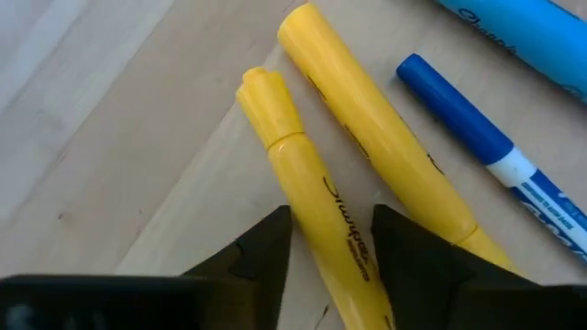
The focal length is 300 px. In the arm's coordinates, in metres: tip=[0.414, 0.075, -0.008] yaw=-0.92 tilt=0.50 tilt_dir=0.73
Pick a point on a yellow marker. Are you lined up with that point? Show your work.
Yellow marker: at (347, 267)
Spot straight below the gripper: (323, 219)
Error right in the image ≈ 0.006 m
Error up in the image ≈ -0.015 m
Image right, in the arm's axes = (cos(yaw), sin(yaw)) = (cos(-0.92), sin(-0.92)) = (0.606, -0.796)
Image up, in the arm's axes = (-sin(yaw), cos(yaw)) = (0.796, 0.606)
Move = error right × image right + error up × image up = 0.006 × (0.606, -0.796) + (-0.015) × (0.796, 0.606) = (-0.008, -0.014) m
New position = tip + move = (0.414, 0.075) + (-0.008, -0.014) = (0.406, 0.061) m
Distance to move = √((-0.008)² + (-0.014)²) = 0.016 m
Lined up (within 0.02 m)? 0.016 < 0.02, so yes
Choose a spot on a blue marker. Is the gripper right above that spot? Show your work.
Blue marker: at (547, 202)
Spot straight below the gripper: (323, 219)
Error right in the image ≈ 0.070 m
Error up in the image ≈ 0.006 m
Image right, in the arm's axes = (cos(yaw), sin(yaw)) = (cos(-0.92), sin(-0.92)) = (0.606, -0.796)
Image up, in the arm's axes = (-sin(yaw), cos(yaw)) = (0.796, 0.606)
Move = error right × image right + error up × image up = 0.070 × (0.606, -0.796) + 0.006 × (0.796, 0.606) = (0.047, -0.052) m
New position = tip + move = (0.414, 0.075) + (0.047, -0.052) = (0.461, 0.023) m
Distance to move = √(0.047² + (-0.052)²) = 0.070 m
Lined up (within 0.02 m)? 0.070 ≥ 0.02, so no
